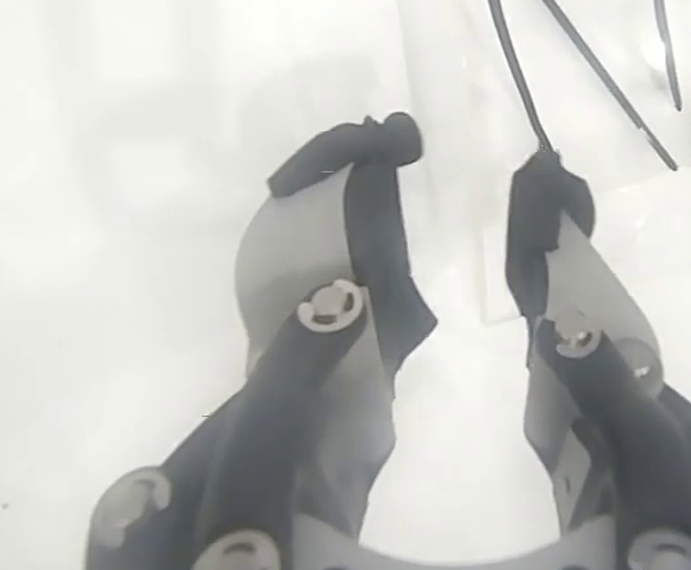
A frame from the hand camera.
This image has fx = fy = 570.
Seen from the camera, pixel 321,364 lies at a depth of 8.8 cm.
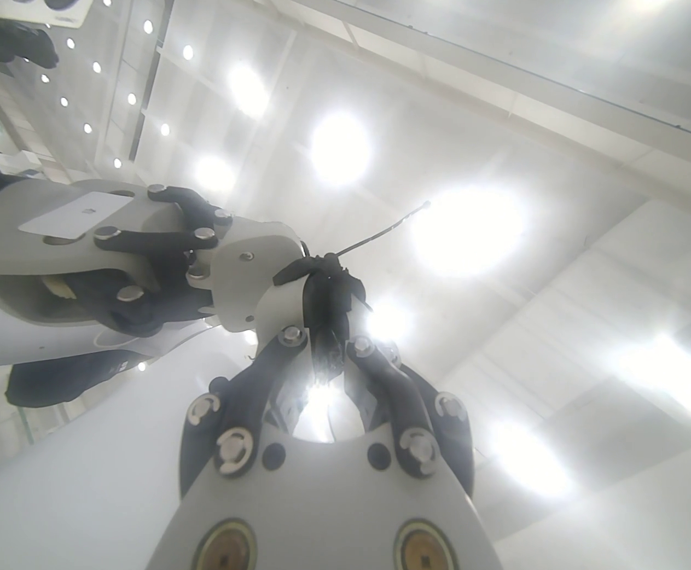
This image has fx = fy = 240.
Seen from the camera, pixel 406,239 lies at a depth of 523.0 cm.
